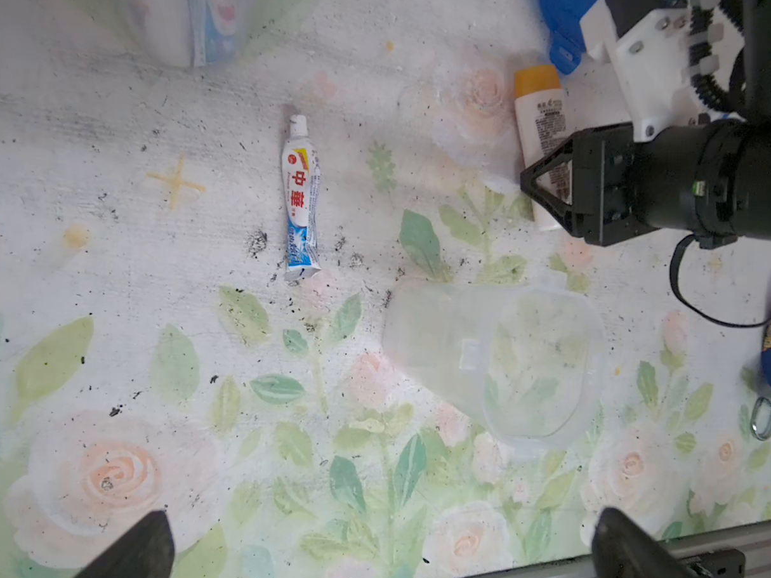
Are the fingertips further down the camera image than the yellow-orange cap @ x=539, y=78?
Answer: yes
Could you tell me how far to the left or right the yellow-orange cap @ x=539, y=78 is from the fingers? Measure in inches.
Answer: 4.7 in to the right
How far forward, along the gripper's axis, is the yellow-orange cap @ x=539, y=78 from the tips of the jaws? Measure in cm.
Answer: 31.2 cm
